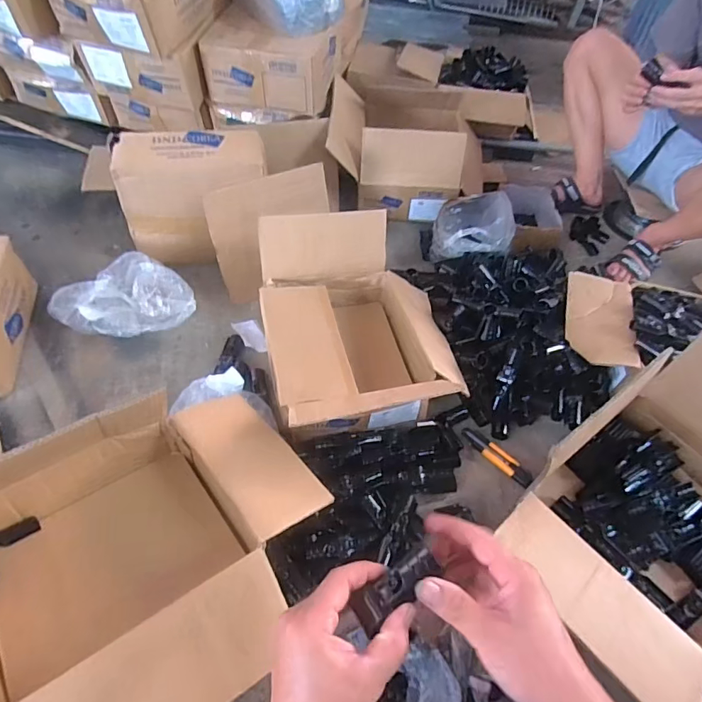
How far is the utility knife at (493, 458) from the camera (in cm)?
89.6
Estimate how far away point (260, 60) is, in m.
1.131
